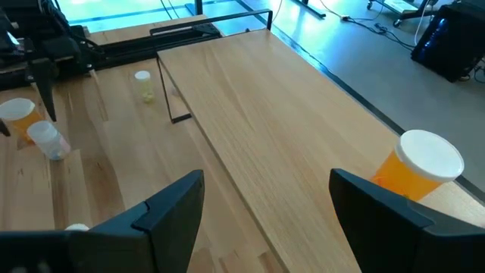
The distance from the camera to the shelf seen at (250,107) is 295 millimeters.
How much farther the surface at (32,129) is than the surface at (459,191) from the camera: 121 millimeters.
A string stretched from the shelf seen at (250,107) to the surface at (270,105) would measure 26 millimeters.
Measured from the camera, the farther of the surface at (358,98) and the surface at (218,134) is the surface at (358,98).
Comparing the surface at (270,105) and the surface at (449,61), the smaller distance from the camera belongs to the surface at (270,105).
A straight line from the surface at (449,61) to the surface at (218,134) would be 2517 millimeters long.
The picture puts the surface at (380,89) at a depth of 1890 millimeters.
